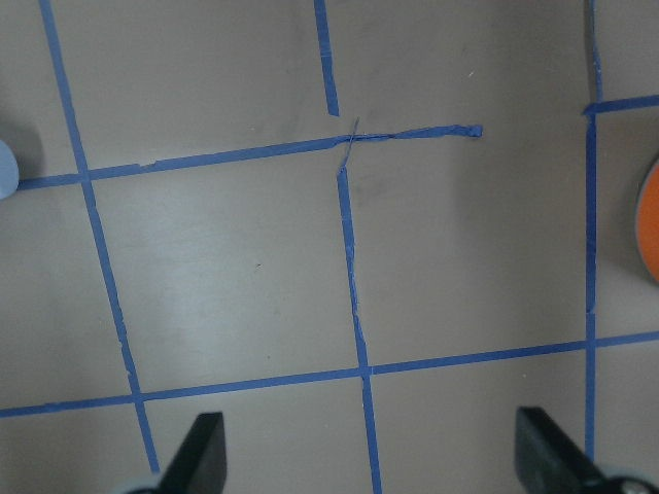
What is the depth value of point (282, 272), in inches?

18.8

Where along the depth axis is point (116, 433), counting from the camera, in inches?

20.4

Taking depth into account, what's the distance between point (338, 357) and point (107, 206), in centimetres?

27.4

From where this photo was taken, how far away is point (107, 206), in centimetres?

46.2

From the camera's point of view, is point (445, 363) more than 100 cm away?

Nope.

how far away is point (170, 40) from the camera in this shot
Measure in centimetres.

42.7

